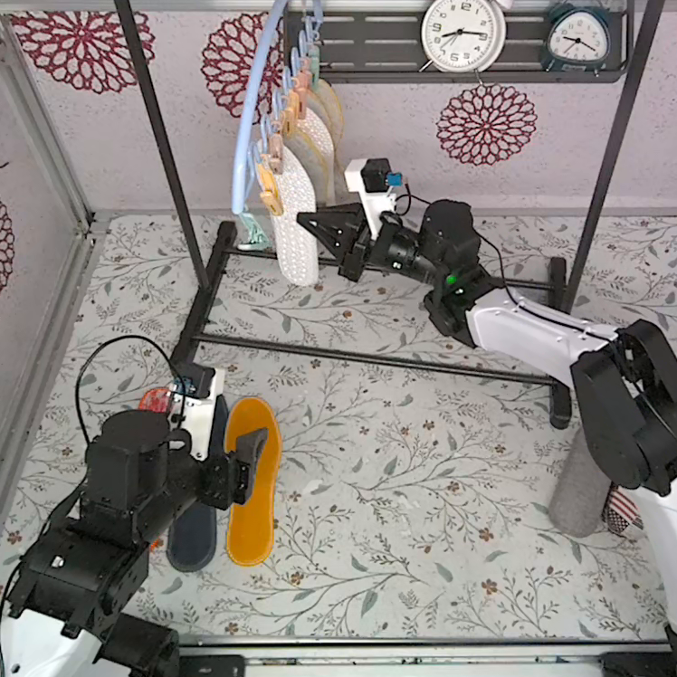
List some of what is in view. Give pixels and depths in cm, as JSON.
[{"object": "white twin-bell alarm clock", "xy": [463, 25], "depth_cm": 89.3}, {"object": "small green alarm clock", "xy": [579, 39], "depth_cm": 91.5}]
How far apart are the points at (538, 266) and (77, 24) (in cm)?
82.0
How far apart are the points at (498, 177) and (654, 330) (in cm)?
67.1
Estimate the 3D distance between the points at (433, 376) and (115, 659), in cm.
55.3
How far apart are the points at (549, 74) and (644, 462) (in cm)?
55.6
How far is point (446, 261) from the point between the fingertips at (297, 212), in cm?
20.4
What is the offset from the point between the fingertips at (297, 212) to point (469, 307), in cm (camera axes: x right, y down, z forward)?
20.2, 11.5, -9.0
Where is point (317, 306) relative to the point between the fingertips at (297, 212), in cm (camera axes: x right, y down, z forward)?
0.4, 12.9, 26.3
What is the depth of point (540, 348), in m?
0.67
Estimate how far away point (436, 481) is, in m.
0.92
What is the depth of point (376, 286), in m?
1.14
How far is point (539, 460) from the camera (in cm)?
93.8
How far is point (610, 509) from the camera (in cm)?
86.5
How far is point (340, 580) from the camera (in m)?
0.84
